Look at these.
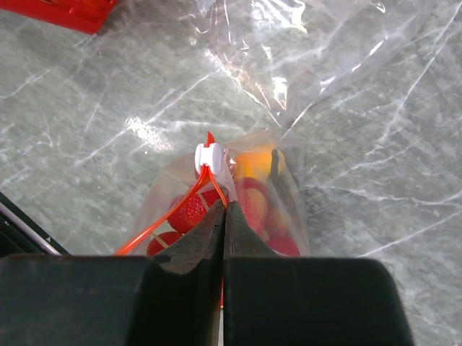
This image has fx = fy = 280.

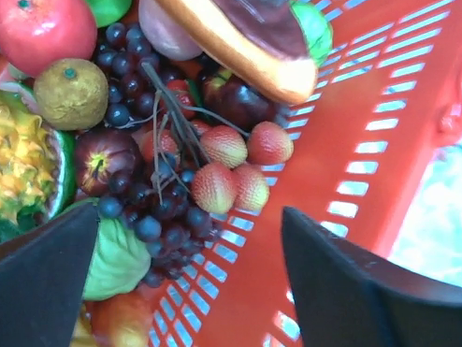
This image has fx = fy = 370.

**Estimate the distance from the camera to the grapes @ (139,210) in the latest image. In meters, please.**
Maybe 0.276 metres.

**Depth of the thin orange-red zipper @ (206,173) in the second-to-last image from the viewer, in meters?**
It's 0.141 metres away.

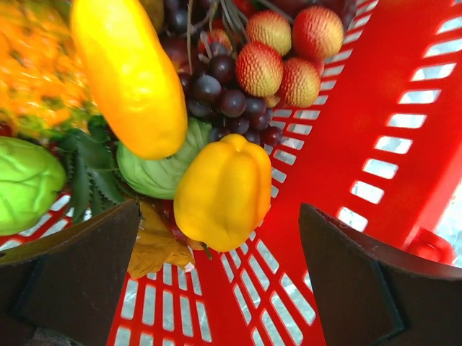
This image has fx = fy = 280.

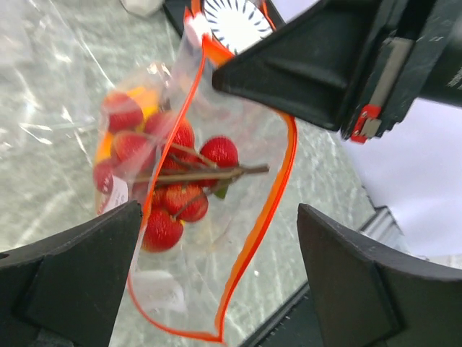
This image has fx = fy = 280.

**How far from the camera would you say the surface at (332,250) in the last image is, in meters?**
I'd say 0.098 metres.

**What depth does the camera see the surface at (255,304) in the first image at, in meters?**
Approximately 0.031 metres.

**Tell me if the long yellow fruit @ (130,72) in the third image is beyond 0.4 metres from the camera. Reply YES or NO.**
NO

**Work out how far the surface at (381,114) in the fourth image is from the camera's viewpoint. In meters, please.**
The surface at (381,114) in the fourth image sits about 0.132 metres away.

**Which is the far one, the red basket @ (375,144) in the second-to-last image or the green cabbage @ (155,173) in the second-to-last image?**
Farther: the green cabbage

